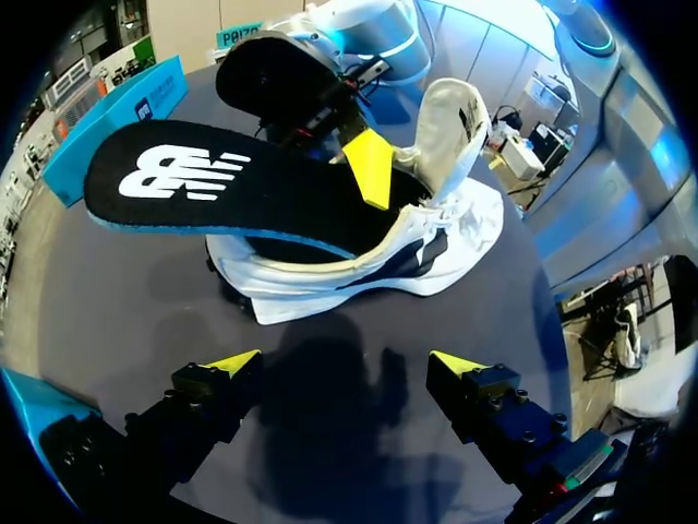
Work out how far point (211, 325) is from the camera's viewpoint. In mm, please. No need to be exact. Digits only. -> 184
Out of point (399, 107) and point (373, 151), which one is the farther away? -> point (399, 107)
What's the distance from my viewpoint to point (166, 309)? In mm, please. No need to be exact. Digits only. -> 182
